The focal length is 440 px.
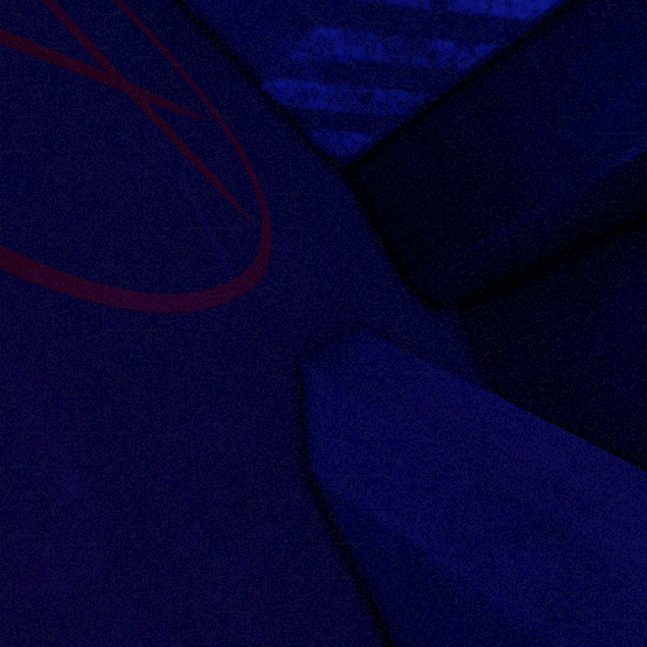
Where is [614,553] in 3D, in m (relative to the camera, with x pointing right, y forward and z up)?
(0.85, 1.35, -0.66)

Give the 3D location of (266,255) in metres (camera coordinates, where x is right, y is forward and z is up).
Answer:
(-0.25, 1.86, 0.30)

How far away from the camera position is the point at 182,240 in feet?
4.89

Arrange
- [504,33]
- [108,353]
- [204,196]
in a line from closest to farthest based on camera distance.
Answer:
[108,353], [204,196], [504,33]

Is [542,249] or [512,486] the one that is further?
[542,249]

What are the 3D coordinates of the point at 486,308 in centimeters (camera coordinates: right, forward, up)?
(121, 330, 13)

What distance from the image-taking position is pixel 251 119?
2.30 metres

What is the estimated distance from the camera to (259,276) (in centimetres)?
176

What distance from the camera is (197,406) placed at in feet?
4.15

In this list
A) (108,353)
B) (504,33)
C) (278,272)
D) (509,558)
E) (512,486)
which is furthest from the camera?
(504,33)

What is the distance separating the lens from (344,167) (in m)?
3.09

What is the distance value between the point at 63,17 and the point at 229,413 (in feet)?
5.00

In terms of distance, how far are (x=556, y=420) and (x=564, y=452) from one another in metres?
1.63

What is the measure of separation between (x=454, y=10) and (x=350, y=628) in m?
2.84

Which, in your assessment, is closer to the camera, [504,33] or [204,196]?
[204,196]

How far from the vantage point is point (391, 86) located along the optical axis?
2.59 m

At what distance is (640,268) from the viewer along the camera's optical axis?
2.82m

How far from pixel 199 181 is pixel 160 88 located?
47 centimetres

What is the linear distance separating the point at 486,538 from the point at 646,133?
2296mm

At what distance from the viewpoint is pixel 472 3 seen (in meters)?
2.26

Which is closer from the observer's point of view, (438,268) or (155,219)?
(155,219)

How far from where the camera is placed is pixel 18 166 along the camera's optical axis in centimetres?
111

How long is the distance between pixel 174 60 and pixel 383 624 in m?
2.40
